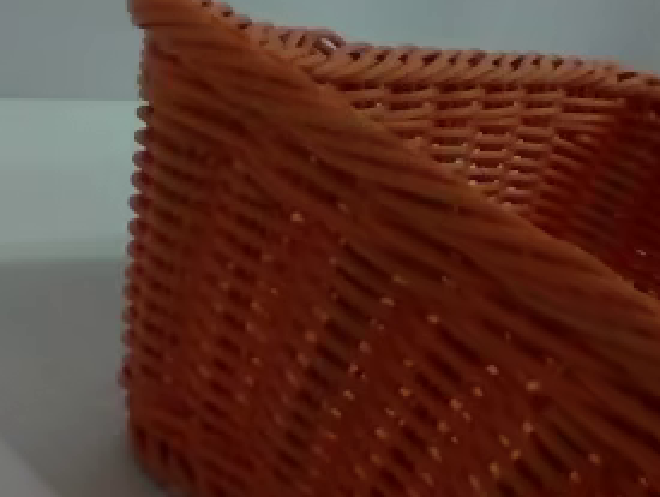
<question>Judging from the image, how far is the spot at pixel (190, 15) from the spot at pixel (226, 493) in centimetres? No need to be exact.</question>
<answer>Approximately 11 centimeters.</answer>
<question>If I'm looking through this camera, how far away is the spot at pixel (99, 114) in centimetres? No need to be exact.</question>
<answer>Close to 59 centimeters.</answer>
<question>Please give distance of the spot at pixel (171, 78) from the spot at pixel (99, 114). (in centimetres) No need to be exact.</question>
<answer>The distance is about 28 centimeters.</answer>
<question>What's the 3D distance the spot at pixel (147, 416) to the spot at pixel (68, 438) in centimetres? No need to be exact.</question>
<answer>Close to 2 centimeters.</answer>
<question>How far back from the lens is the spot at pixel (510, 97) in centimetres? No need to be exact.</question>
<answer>Estimated at 49 centimeters.</answer>
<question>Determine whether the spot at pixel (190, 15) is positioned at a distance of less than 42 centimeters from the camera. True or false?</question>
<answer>True.</answer>
